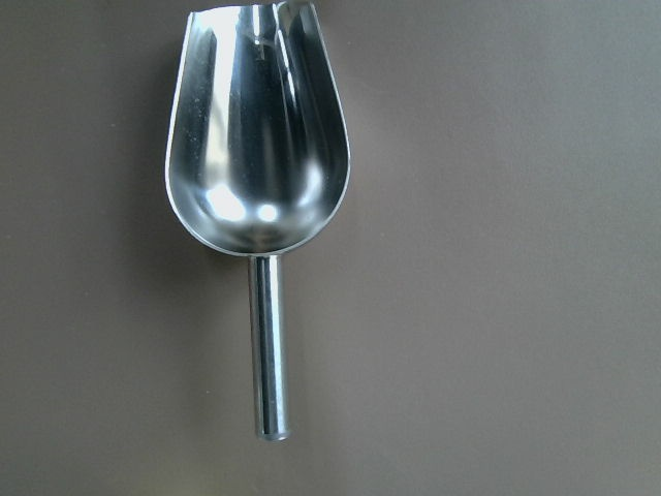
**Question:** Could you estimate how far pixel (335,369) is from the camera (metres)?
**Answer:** Approximately 0.295 metres.

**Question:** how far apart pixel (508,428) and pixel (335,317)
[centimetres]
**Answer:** The distance is about 12.6 centimetres.

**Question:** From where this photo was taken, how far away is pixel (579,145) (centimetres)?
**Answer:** Approximately 27.2 centimetres.

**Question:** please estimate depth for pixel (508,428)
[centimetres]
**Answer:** The camera is 29.2 centimetres from pixel (508,428).

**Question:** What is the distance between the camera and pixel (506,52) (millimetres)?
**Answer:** Close to 270 millimetres.

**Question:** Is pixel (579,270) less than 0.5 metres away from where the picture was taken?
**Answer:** yes

